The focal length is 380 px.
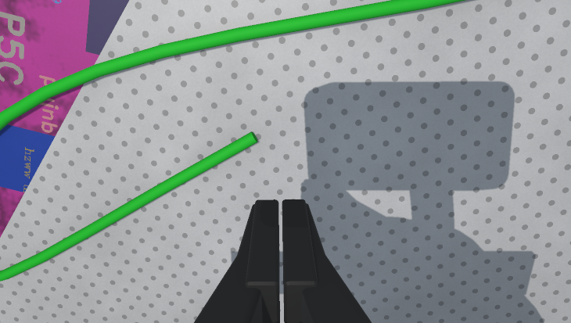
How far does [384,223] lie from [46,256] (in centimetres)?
17.1

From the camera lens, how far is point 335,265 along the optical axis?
0.647 feet

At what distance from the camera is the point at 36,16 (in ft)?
0.529

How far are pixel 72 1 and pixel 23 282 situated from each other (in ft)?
0.494

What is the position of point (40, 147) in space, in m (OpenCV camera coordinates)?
(-0.117, -0.007, 0.180)

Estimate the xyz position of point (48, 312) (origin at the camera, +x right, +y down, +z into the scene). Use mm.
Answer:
(-132, 84, 211)

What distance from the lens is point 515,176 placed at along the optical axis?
0.180 meters

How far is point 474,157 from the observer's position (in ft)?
0.581

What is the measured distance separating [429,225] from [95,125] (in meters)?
0.166

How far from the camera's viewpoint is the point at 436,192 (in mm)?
183

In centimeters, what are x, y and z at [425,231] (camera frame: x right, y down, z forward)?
(6.9, 3.4, 19.0)

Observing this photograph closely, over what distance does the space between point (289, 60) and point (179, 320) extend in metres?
0.151

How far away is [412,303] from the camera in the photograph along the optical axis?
0.667ft

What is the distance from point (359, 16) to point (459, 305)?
15.5 centimetres

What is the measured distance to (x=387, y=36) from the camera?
161mm

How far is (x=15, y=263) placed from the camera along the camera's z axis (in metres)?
0.201

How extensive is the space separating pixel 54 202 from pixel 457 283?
208mm

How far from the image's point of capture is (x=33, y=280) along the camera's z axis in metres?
0.204
